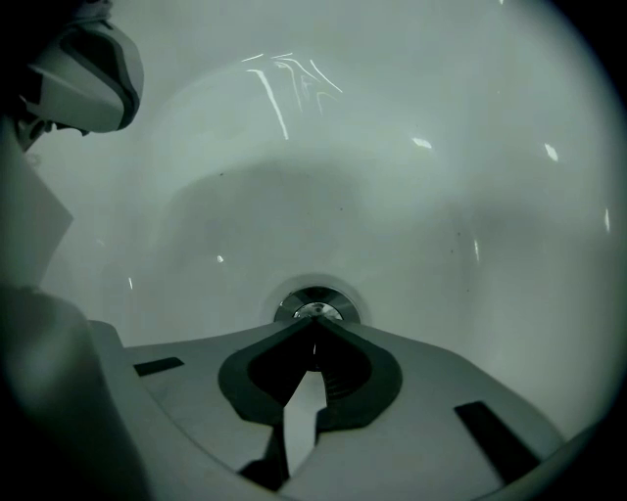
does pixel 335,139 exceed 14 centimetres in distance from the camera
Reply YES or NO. YES
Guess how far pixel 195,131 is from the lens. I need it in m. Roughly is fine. I'd say 0.19 metres.
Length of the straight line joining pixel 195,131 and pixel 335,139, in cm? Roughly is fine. It comes to 27 centimetres.
